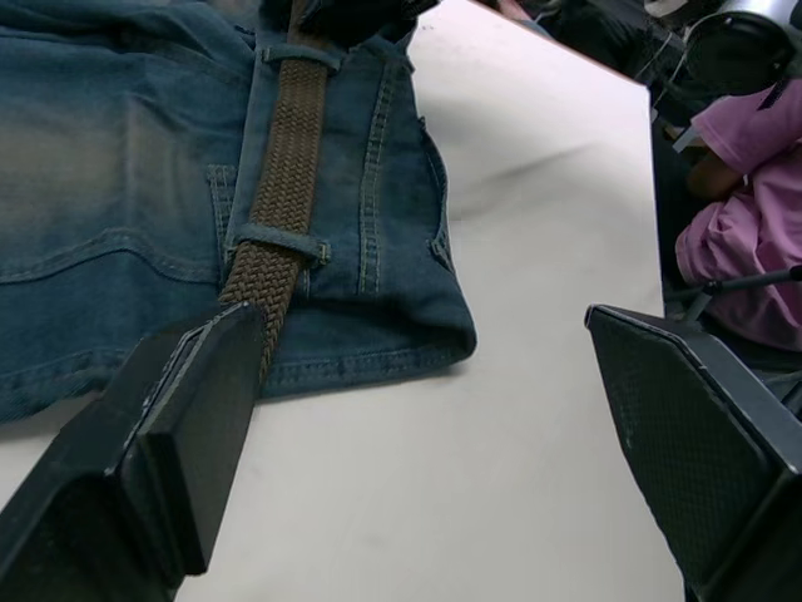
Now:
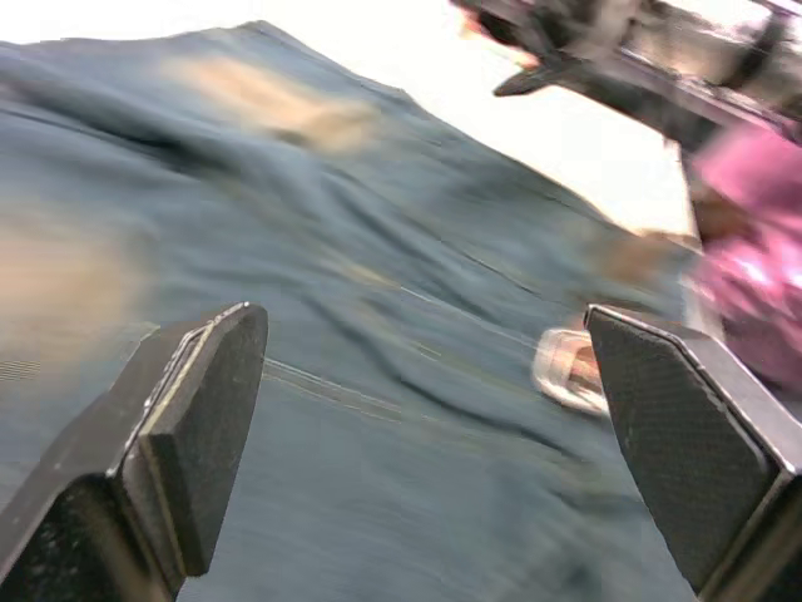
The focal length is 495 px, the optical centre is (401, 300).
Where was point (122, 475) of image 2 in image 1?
on the gripper
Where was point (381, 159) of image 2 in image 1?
hidden
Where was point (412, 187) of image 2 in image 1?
hidden
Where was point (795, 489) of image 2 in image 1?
on the gripper
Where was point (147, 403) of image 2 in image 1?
on the gripper
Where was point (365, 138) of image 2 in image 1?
hidden
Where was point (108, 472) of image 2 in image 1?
on the gripper
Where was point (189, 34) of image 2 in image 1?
out of view
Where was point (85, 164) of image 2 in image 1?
out of view
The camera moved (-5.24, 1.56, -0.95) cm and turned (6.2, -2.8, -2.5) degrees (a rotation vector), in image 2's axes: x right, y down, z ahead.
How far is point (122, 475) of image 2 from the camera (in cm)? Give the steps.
Match in image 1: it moves with the camera, so can't triangulate
Estimated depth ≈ 5.5 cm
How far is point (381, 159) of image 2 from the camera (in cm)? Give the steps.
Match in image 1: hidden, so can't triangulate
Estimated depth ≈ 38.5 cm
